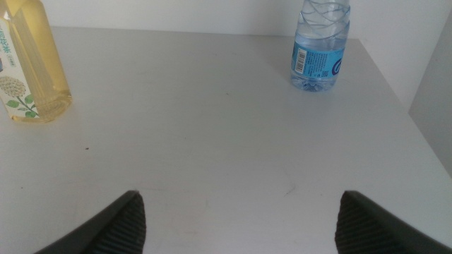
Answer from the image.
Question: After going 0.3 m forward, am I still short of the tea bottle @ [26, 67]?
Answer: Nope

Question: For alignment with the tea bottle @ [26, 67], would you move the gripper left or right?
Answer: Left

